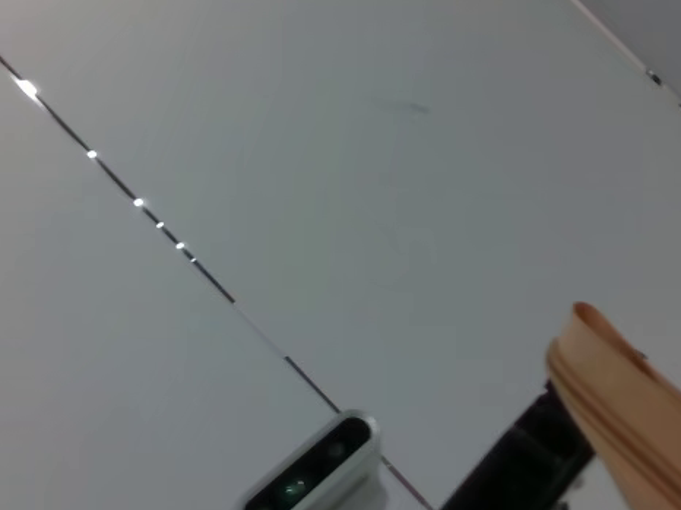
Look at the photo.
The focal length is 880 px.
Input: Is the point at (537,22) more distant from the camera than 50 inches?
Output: nope
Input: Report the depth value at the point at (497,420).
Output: 30.9 inches, roughly.
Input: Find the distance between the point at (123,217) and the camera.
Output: Maybe 31.1 inches.
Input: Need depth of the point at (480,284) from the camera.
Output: About 31.2 inches.
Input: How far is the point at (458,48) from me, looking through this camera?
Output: Looks like 31.7 inches.
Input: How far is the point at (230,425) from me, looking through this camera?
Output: Its depth is about 30.8 inches.
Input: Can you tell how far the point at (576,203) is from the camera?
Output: 31.5 inches, roughly.
